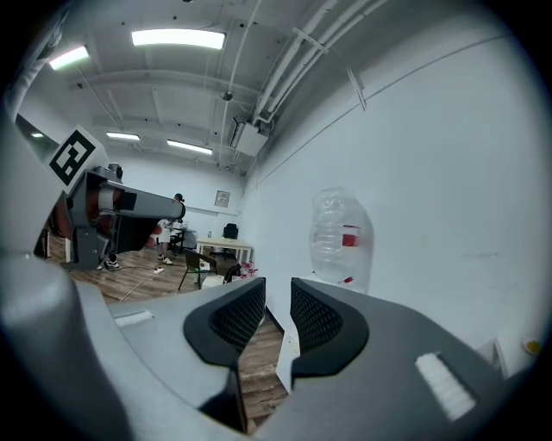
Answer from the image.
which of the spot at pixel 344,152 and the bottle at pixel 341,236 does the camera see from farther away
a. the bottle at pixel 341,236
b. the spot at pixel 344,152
b.
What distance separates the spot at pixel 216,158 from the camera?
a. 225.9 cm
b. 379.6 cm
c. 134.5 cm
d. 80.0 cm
b.
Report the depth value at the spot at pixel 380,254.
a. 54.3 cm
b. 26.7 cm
a.
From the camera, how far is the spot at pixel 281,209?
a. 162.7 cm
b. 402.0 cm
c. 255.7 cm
a.
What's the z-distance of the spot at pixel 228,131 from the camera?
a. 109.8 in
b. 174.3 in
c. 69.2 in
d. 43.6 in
a.
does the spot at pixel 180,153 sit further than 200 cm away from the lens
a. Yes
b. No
a.
